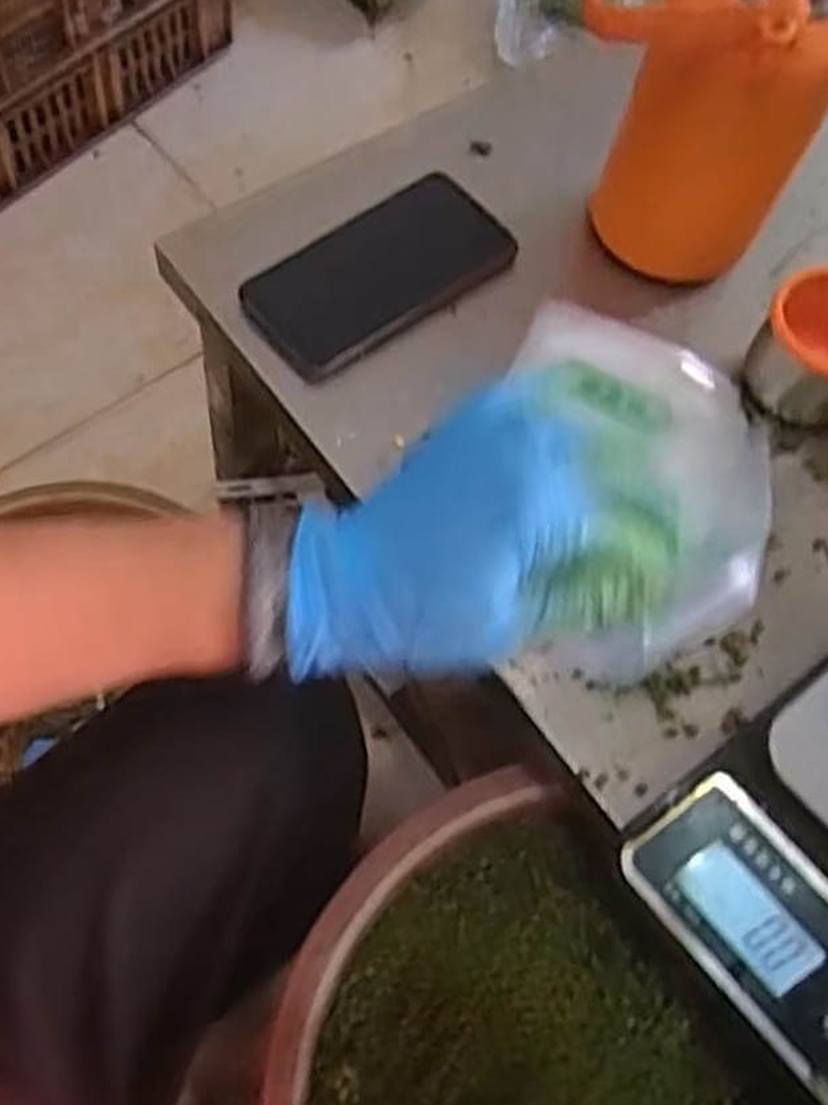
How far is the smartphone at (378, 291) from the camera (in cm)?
57.4
